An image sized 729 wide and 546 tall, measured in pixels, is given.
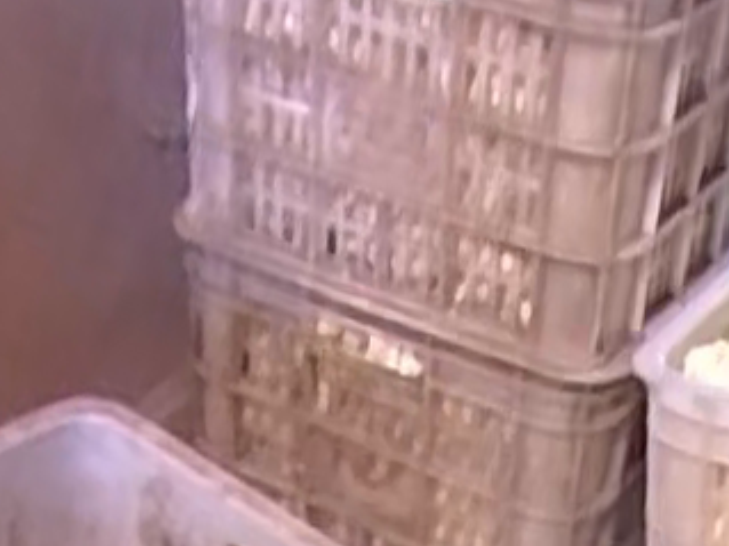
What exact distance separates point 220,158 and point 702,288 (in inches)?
14.02

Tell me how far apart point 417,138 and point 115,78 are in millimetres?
295

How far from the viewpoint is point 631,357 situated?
3.489ft

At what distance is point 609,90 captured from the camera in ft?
3.23

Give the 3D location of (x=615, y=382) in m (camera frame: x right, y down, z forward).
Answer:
(0.164, 0.072, 1.085)

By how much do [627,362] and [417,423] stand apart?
0.19 metres

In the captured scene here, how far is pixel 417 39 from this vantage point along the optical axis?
1.07 meters

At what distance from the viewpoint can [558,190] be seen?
40.35 inches

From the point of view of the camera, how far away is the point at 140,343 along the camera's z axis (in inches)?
53.41

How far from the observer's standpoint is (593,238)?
1052mm

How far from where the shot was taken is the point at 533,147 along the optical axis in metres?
1.03

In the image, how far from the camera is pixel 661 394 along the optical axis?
1.06 m

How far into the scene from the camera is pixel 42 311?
4.726 ft

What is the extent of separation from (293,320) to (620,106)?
1.082 feet

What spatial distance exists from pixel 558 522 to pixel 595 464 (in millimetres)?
53

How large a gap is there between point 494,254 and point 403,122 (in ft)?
0.36

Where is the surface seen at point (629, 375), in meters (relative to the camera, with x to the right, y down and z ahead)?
(0.173, 0.067, 1.080)

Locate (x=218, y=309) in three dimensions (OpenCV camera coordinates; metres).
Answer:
(-0.108, 0.028, 1.268)
